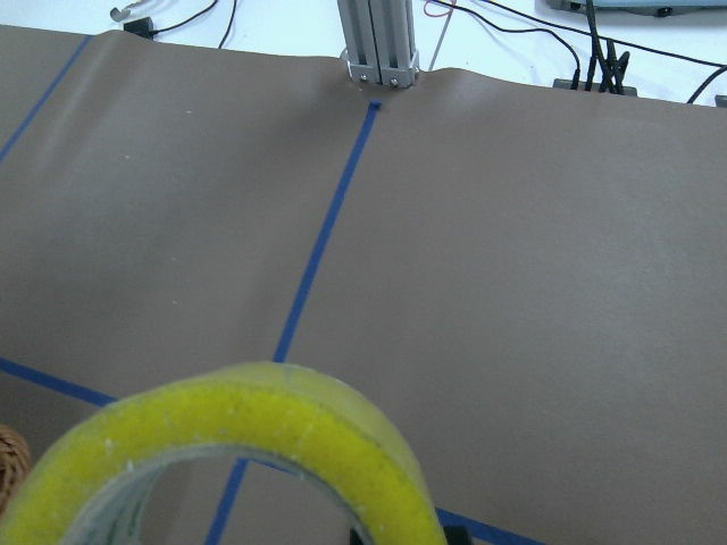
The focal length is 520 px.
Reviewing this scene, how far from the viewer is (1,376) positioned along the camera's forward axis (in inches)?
17.80

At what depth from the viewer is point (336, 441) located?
103 mm

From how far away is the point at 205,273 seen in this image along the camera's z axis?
471 mm

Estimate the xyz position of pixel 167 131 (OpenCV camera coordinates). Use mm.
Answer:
(-211, -150, 563)

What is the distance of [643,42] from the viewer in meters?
0.643

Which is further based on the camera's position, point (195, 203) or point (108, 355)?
point (195, 203)

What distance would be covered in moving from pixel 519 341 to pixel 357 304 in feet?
0.430

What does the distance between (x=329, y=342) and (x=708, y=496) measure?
10.89 inches

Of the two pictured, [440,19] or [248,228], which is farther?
[440,19]

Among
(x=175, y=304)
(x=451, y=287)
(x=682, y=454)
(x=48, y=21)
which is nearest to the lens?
(x=682, y=454)

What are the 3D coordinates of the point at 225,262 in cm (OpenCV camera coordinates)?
(-12.5, -0.7, 47.2)

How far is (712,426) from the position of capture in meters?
0.351

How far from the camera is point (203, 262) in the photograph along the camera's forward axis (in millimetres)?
475

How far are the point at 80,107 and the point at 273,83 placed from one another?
9.08 inches

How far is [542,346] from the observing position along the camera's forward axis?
1.293ft

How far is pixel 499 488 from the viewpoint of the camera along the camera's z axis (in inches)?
13.92

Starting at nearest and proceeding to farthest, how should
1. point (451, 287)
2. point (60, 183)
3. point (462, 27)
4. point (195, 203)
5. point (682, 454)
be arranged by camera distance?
point (682, 454)
point (451, 287)
point (195, 203)
point (60, 183)
point (462, 27)

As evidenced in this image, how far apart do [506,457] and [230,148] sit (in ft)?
1.274

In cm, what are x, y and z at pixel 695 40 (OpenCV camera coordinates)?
(40.2, -27.9, 63.1)

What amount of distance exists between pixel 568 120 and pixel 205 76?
394 millimetres

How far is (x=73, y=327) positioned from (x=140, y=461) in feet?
1.387

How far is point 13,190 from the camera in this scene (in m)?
0.557

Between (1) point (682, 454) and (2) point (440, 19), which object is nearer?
(1) point (682, 454)
